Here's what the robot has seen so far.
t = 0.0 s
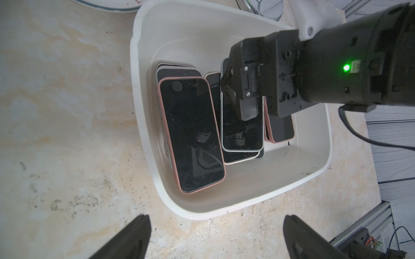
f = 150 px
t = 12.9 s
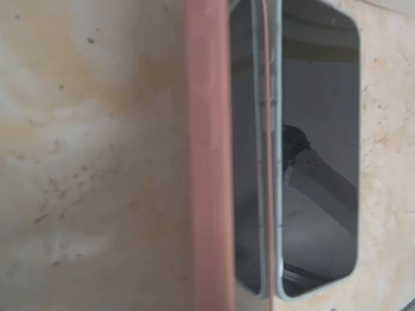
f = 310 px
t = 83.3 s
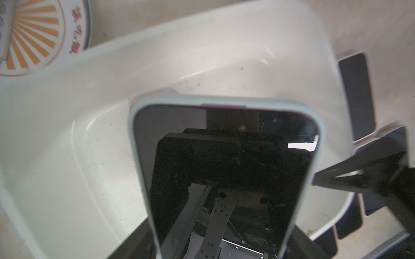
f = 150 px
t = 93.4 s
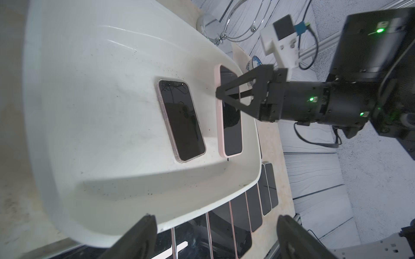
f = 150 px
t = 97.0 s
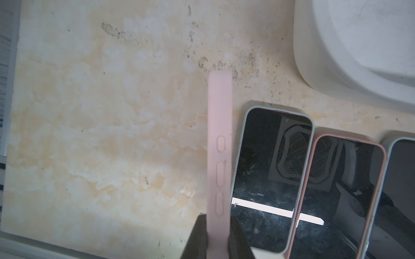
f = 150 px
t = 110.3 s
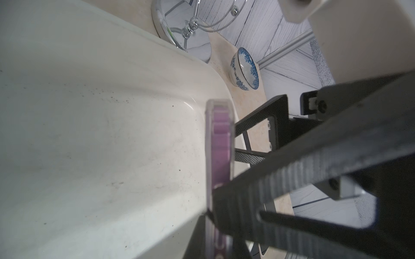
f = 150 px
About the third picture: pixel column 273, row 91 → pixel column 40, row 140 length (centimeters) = 32.6
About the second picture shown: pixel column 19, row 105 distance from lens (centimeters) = 9.5
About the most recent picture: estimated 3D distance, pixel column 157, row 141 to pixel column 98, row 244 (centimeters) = 12.4
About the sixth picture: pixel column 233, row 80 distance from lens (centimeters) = 43.3
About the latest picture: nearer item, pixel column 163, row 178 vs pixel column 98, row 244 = pixel column 98, row 244
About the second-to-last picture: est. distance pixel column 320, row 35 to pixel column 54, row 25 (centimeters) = 26.8
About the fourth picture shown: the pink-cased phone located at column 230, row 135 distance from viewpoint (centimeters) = 25.2
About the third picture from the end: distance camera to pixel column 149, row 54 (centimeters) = 26.7
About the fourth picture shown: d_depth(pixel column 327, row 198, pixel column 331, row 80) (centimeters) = 48.0
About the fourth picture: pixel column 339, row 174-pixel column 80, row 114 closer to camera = pixel column 80, row 114
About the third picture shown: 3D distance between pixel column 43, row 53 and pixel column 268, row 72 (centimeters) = 29.4
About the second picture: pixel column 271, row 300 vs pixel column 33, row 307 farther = pixel column 271, row 300
